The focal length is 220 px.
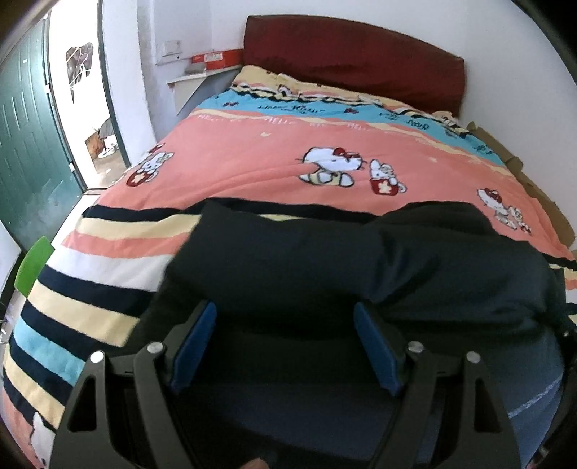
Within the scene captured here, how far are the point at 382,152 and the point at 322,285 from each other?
0.564m

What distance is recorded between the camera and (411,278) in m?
0.109

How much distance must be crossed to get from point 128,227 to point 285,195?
27.7 centimetres

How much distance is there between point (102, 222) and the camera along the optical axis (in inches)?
12.31

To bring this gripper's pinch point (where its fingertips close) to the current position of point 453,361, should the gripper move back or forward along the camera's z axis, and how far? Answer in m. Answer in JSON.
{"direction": "back", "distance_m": 0.072}

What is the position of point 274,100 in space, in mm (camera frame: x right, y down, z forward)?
(-49, -632, 833)

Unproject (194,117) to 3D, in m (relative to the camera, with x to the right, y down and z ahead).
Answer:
(-0.341, -0.472, 0.679)

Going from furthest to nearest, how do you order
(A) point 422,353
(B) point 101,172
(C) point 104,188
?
(B) point 101,172, (C) point 104,188, (A) point 422,353

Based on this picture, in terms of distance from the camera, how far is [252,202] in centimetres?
34.5

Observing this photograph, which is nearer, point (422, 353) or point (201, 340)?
point (422, 353)

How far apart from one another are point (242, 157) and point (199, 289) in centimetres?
40.2

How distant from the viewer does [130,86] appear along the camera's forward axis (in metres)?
0.643

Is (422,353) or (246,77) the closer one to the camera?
(422,353)

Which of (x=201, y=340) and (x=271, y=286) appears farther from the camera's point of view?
(x=271, y=286)

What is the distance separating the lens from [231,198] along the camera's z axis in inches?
13.55

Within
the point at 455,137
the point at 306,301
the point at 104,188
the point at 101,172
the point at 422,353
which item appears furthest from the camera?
the point at 101,172

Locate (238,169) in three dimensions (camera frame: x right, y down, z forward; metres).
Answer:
(-0.092, -0.146, 0.416)

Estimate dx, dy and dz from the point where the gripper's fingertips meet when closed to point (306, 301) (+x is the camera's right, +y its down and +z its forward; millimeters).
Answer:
(12, -4, -16)

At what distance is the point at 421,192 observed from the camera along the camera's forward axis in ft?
1.386

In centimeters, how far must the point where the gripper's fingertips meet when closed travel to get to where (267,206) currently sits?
23.3

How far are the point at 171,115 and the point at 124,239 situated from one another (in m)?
0.996

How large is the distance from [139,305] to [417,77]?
161.0cm

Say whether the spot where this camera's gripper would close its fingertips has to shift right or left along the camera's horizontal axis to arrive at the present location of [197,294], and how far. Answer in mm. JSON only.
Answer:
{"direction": "left", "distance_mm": 51}

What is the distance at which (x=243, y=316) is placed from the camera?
0.118m

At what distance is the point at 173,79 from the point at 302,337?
130.3 centimetres

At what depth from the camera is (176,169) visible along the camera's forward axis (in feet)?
1.386

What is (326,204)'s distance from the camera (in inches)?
14.35
